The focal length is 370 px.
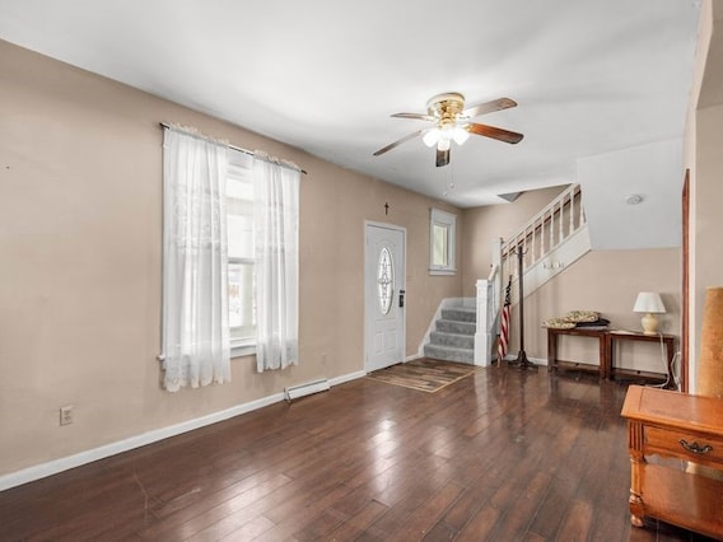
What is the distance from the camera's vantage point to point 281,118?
11.1 feet

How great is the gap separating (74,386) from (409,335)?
4.45 metres

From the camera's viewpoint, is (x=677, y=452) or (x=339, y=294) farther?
(x=339, y=294)

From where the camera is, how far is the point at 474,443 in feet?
9.81

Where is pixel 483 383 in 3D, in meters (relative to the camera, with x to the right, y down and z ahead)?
(1.50, 1.40, 4.72)

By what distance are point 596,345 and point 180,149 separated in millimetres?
5606

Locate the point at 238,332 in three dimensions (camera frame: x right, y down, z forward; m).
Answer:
(-1.21, 0.61, 3.61)

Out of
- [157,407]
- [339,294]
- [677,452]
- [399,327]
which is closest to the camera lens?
[677,452]

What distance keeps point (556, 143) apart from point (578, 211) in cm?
227

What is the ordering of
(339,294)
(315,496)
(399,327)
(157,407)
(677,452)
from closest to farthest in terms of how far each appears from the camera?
(677,452) < (315,496) < (157,407) < (339,294) < (399,327)

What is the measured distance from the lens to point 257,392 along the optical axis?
370cm

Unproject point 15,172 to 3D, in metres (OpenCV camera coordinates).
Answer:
(-2.21, -0.63, 2.28)

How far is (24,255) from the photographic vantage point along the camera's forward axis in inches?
90.8

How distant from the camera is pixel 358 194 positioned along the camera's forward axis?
5.05 metres

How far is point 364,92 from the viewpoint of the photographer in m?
2.93

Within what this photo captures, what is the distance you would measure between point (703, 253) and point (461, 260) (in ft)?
17.3

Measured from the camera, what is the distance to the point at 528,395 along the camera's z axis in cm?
427

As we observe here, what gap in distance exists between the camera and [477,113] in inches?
105

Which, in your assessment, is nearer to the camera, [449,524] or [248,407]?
[449,524]

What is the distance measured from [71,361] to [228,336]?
1.15 meters

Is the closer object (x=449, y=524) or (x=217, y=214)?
(x=449, y=524)

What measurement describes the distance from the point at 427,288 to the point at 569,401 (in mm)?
2862

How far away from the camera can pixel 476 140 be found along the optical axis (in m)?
3.97
